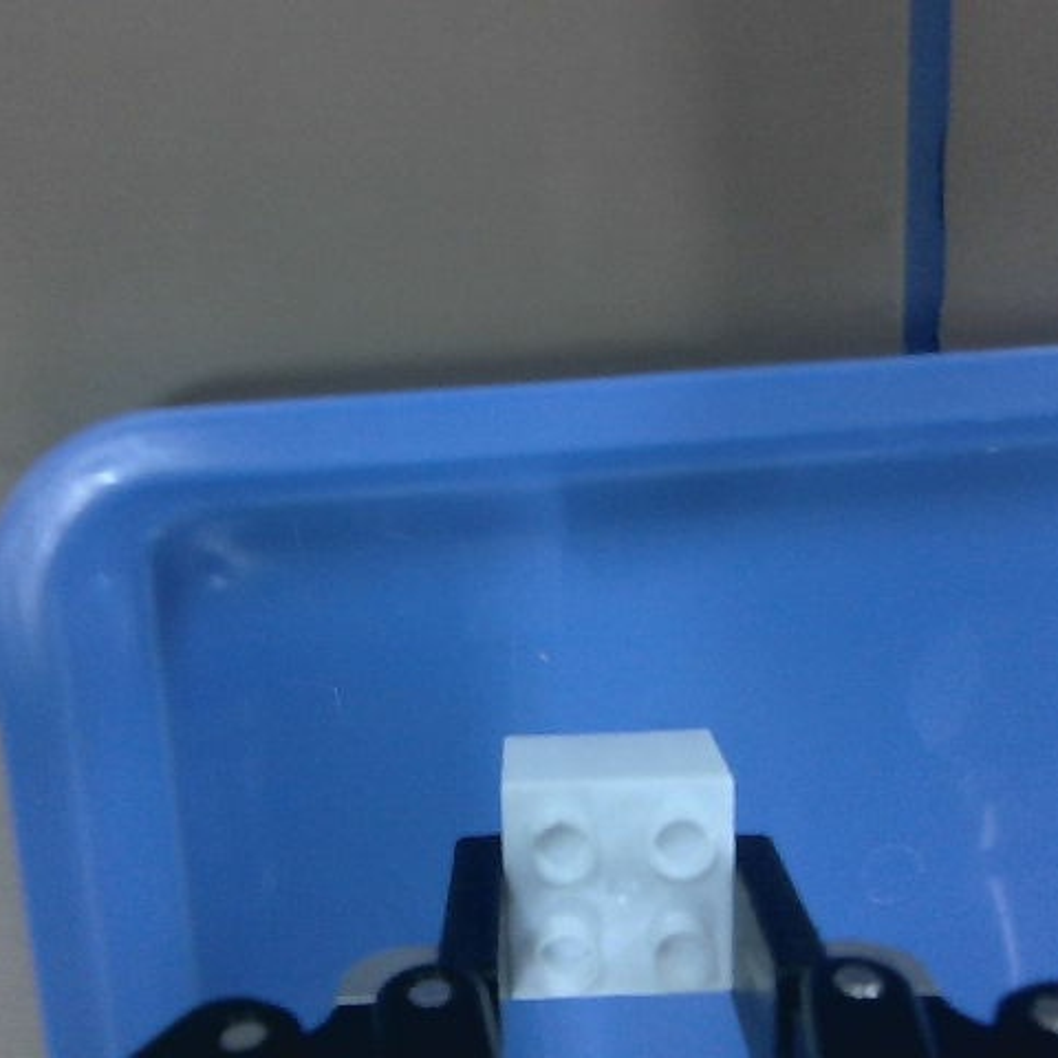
the white block at column 618, row 821 aperture needed = 0.032 meters.
